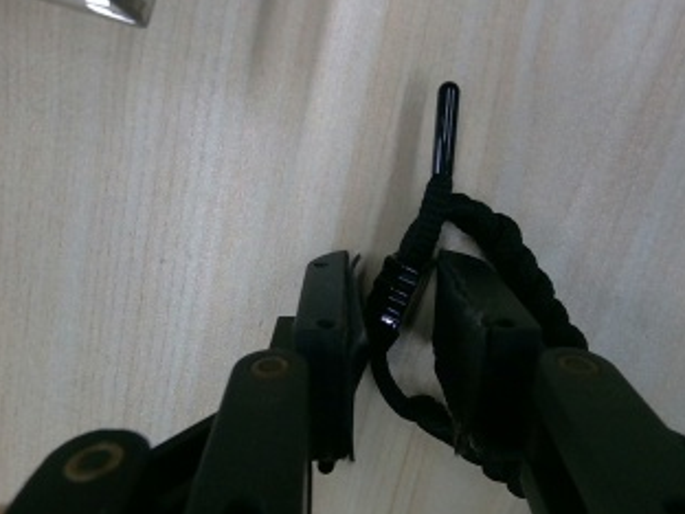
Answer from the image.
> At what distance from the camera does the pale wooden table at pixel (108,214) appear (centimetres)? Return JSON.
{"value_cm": 10.9}
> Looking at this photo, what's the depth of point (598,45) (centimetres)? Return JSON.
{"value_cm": 9.8}
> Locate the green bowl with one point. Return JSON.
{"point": null}
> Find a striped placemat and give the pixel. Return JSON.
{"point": null}
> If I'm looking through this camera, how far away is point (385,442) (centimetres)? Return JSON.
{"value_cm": 11.8}
